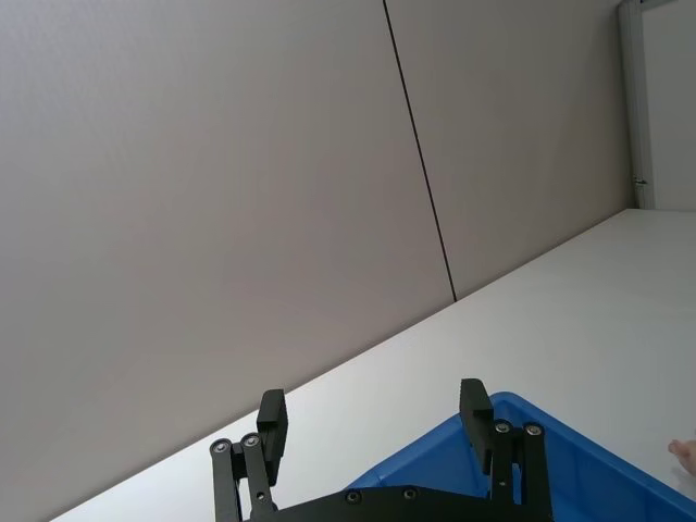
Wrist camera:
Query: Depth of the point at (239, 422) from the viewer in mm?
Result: 506
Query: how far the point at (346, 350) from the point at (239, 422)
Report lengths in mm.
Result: 162
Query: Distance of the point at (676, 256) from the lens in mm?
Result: 596
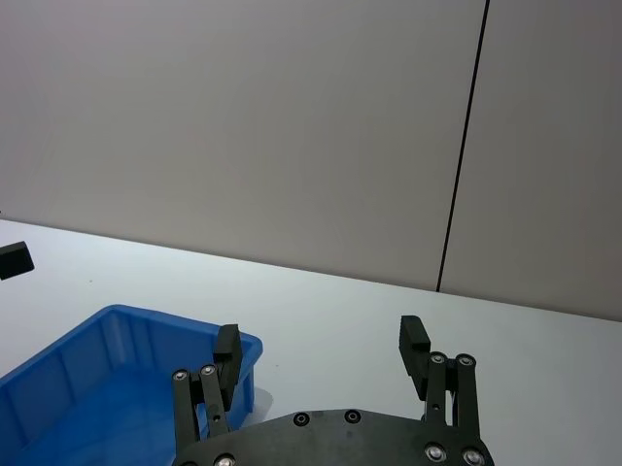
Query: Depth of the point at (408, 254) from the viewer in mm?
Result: 566
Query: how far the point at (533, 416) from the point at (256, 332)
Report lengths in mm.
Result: 311
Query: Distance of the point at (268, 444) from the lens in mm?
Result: 96
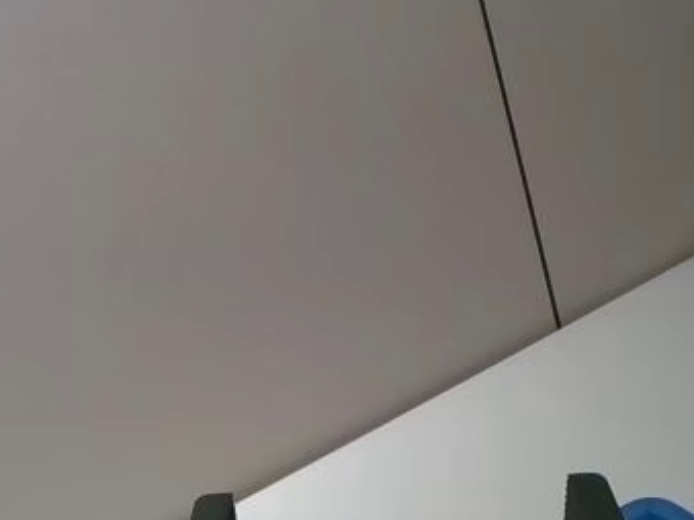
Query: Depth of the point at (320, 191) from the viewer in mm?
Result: 543
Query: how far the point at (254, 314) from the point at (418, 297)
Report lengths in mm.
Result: 126
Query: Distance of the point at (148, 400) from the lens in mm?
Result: 512
